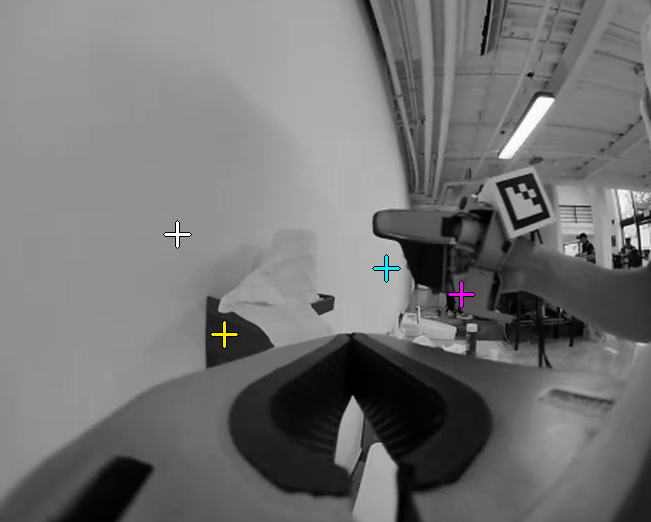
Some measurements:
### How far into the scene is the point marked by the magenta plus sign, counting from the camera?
Seen from the camera, the point marked by the magenta plus sign lies at a depth of 19.4 centimetres.

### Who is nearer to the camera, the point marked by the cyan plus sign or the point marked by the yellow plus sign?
Of the two, the point marked by the cyan plus sign and the point marked by the yellow plus sign, the one nearest the camera is the point marked by the yellow plus sign.

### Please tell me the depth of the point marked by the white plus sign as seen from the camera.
The point marked by the white plus sign is at a depth of 22.7 centimetres.

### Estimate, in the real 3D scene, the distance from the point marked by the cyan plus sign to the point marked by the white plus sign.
The segment joining the point marked by the cyan plus sign and the point marked by the white plus sign has a length of 150.6 centimetres.

